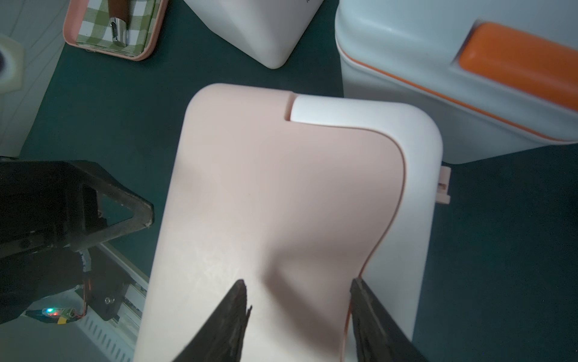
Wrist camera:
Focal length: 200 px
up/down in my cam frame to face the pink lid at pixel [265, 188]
up
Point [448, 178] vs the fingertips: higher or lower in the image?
higher
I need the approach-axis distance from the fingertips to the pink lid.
approximately 0.039 metres
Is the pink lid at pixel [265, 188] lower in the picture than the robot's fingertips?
no
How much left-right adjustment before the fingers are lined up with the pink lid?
left: 0.017 metres
